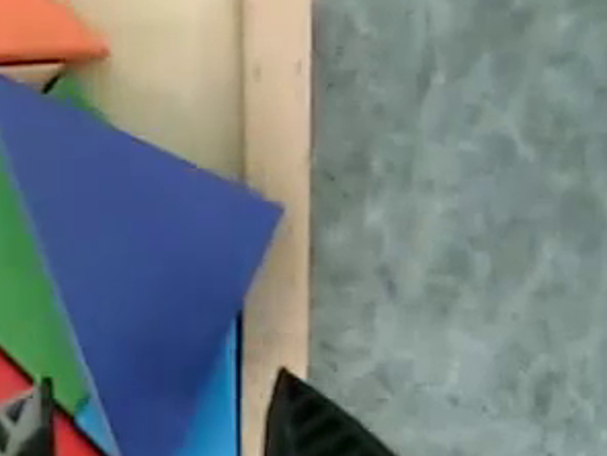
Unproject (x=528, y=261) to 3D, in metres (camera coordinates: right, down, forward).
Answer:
(0.034, 0.005, 0.152)

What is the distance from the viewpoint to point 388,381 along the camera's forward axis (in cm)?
15.1

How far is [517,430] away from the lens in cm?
15.3

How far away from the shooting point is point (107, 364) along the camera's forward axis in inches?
4.84

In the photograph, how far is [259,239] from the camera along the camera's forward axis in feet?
0.431

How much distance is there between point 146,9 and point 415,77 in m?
0.042

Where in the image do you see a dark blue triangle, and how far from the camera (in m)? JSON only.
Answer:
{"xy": [122, 245], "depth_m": 0.124}

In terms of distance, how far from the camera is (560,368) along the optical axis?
0.153 meters

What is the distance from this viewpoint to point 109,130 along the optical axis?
12.8cm

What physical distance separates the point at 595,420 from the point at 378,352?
0.035 meters

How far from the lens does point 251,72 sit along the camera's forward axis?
0.138 metres

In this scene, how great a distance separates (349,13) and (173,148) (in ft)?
0.111

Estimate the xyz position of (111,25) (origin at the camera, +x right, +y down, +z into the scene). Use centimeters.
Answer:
(-2.9, -3.1, 13.9)

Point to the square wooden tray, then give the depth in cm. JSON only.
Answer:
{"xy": [279, 19], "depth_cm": 13.8}

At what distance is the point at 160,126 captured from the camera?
0.462ft

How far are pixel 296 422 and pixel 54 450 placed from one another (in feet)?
0.099
